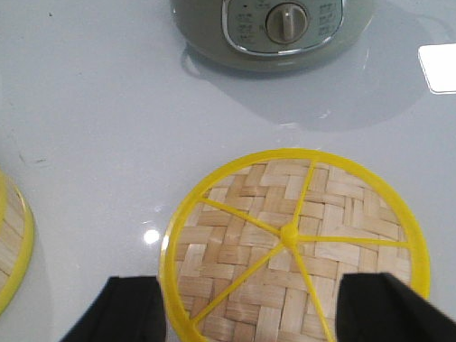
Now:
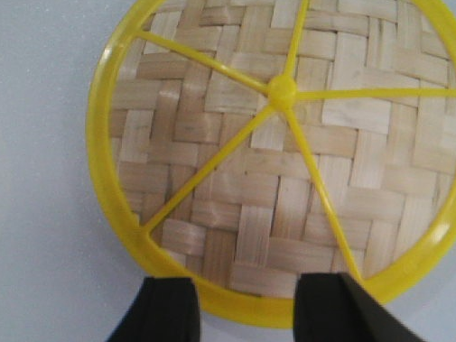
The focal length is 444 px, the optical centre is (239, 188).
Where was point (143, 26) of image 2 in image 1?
[203, 195]
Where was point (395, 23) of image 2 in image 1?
[362, 201]
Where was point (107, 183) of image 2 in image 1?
[170, 290]
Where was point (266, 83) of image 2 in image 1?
[279, 229]
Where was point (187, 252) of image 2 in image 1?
[220, 339]
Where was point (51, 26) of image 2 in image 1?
[143, 194]
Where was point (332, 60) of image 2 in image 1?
[322, 219]
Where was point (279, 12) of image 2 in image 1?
[289, 190]
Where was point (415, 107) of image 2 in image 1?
[376, 251]
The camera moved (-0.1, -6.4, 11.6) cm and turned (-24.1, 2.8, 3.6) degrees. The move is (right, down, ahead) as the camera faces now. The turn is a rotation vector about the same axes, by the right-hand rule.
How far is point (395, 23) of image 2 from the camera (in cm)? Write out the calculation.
In image 1: (362, 201)
Lens distortion: small
Without the rotation = (362, 201) rotated by (24.1, -2.8, -3.6) degrees = (342, -2)
Parallax in x = 342 − 395 = -53 px
Pixels from centre = 342 − 239 = 103 px
Depth = (focal length × move right − pixels from centre × move ahead) ÷ parallax = (444 × (-0.1) − 103 × 11.6) ÷ (-53) = (-44.4 − 1194.8) ÷ (-53) = -1239.2 ÷ (-53) = 23.4 cm
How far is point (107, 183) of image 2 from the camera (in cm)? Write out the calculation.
In image 1: (170, 290)
Lens distortion: small
Without the rotation = (170, 290) rotated by (24.1, -2.8, -3.6) degrees = (149, 105)
Parallax in y = 105 − 183 = -78 px
Pixels from centre = 105 − 188 = -83 px
Depth = (focal length × move down − pixels from centre × move ahead) ÷ parallax = (444 × (-6.4) − (-83) × 11.6) ÷ (-78) = (-2841.6 − (-962.8)) ÷ (-78) = -1878.8 ÷ (-78) = 24.1 cm
